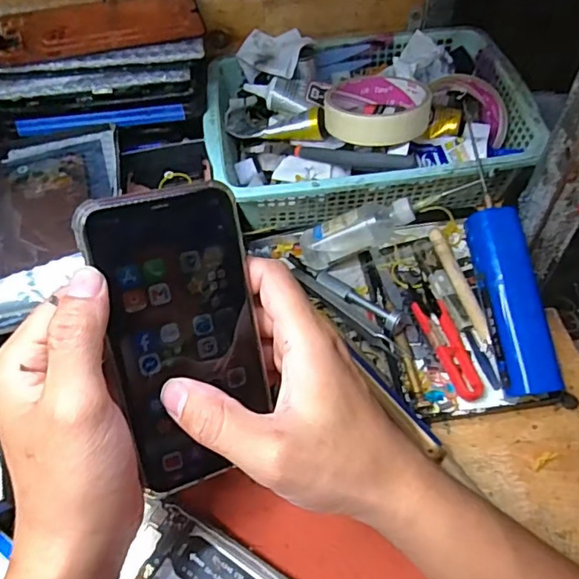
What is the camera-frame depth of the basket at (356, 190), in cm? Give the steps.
Opposite edges: (205, 151), (536, 106)
Actual size parallel to the image plane ~ 29.9 cm
Size in the image = sqrt((536 - 205)**2 + (151 - 106)**2) = 334 px
Focal length ~ 530 px
Depth = focal length * actual size / size in the image = 530 * 29.9 / 334 = 47.4 cm
